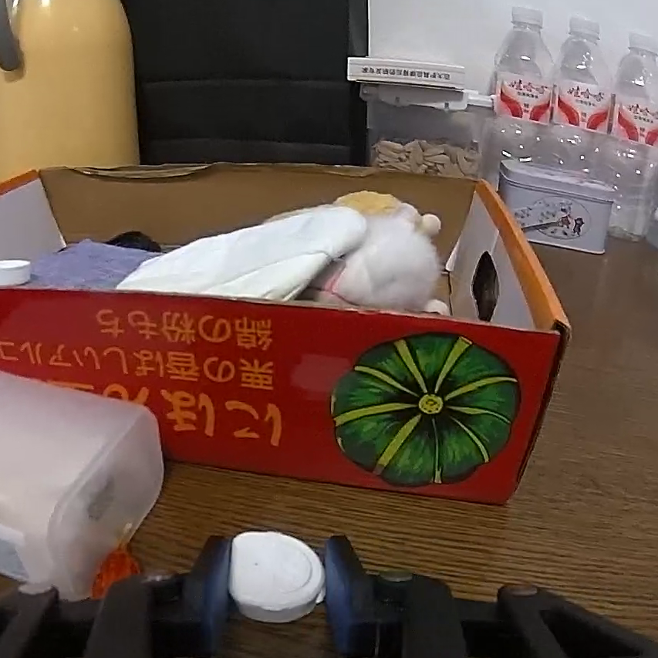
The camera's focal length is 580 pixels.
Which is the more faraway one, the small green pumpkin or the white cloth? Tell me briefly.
Farther: the white cloth
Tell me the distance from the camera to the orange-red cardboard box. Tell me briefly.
I'd say 17.6 cm.
